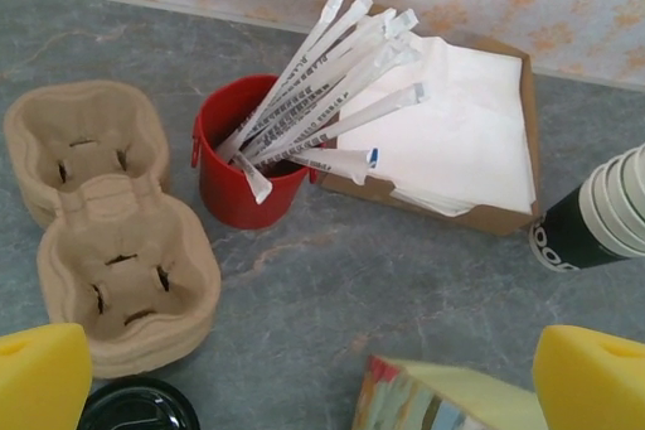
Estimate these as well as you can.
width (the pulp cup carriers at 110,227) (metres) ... 0.095
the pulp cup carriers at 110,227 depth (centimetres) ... 33.7
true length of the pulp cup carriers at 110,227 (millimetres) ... 221
